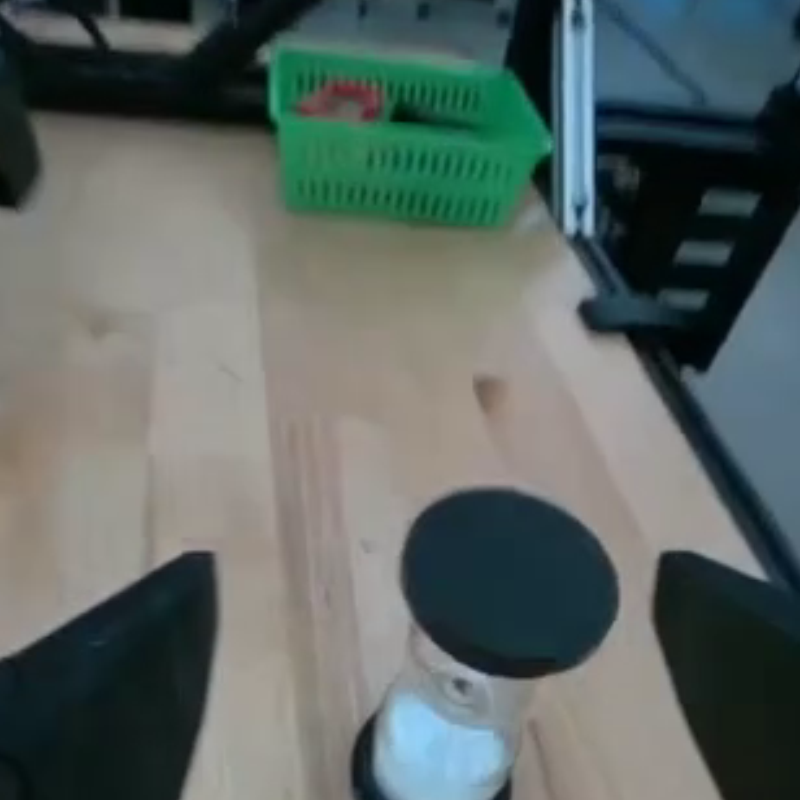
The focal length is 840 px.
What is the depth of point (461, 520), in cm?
18.3
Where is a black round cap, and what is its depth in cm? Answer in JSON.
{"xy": [507, 570], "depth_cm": 17.6}
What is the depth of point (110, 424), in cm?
32.9
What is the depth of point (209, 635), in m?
0.101
